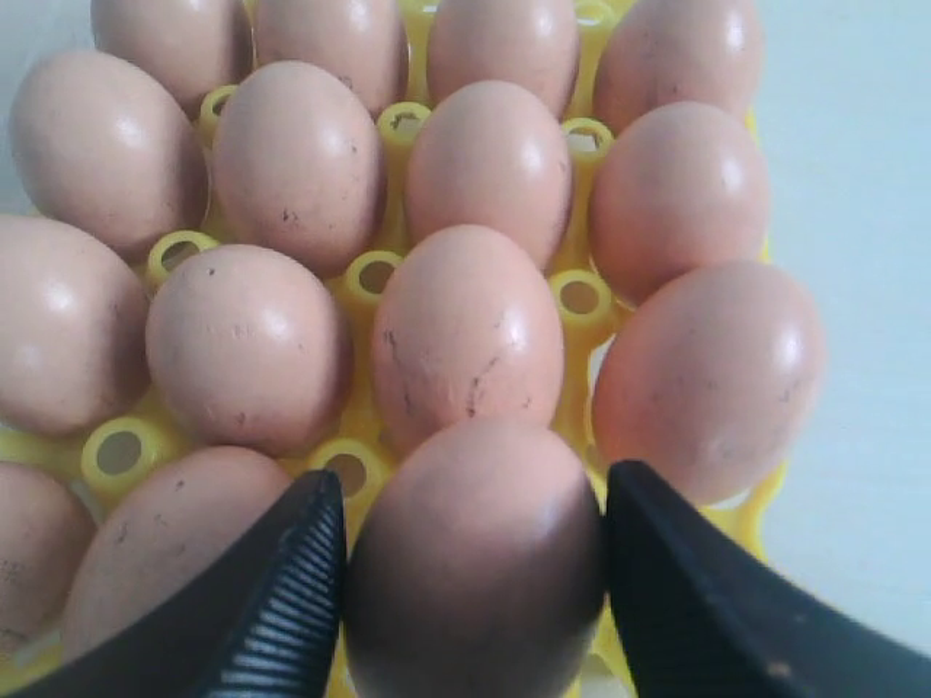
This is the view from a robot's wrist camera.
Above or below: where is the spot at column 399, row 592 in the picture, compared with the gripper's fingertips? below
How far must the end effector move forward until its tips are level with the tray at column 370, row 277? 0.064 meters
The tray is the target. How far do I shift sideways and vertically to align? 0.023 meters to the left and 0.023 meters up
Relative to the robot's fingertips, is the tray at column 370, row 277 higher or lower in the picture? higher
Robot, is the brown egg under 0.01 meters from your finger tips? no
